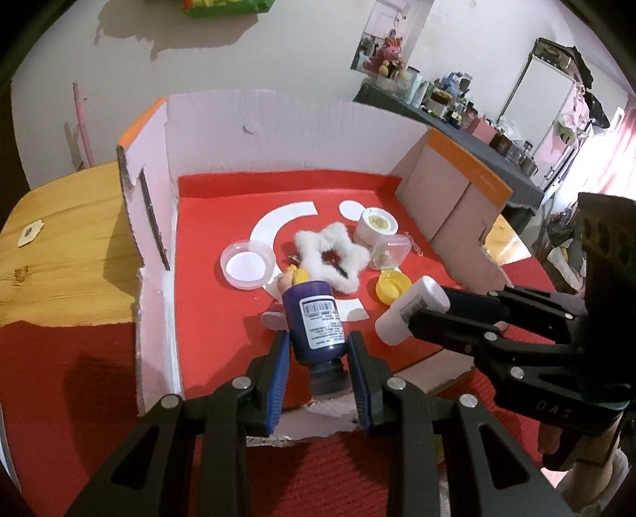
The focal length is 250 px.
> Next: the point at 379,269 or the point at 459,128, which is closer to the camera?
Looks like the point at 379,269.
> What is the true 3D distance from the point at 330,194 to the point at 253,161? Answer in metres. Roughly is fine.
That's roughly 0.09 meters.
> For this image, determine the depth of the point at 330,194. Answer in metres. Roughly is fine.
Roughly 0.26 meters from the viewpoint.
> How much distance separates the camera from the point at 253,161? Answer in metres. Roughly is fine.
The point at 253,161 sits about 0.21 meters away.
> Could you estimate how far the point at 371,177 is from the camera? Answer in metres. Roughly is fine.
About 0.27 meters from the camera.
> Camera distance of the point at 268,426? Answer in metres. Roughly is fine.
Approximately 0.07 meters.
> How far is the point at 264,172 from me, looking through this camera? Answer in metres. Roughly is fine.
About 0.22 meters.
